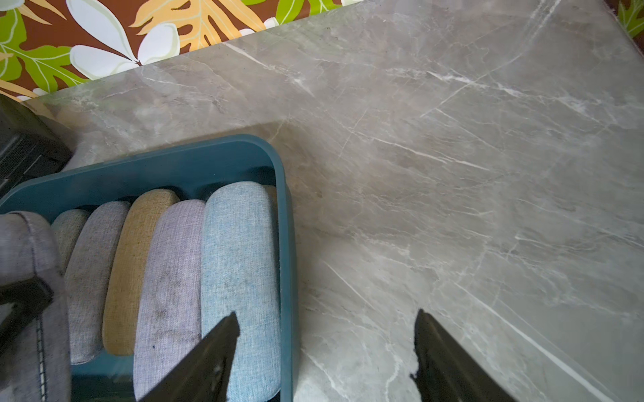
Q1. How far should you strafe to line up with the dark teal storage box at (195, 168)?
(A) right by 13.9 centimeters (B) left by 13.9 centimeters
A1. B

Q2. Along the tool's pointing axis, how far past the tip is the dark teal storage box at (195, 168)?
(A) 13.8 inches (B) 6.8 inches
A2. B

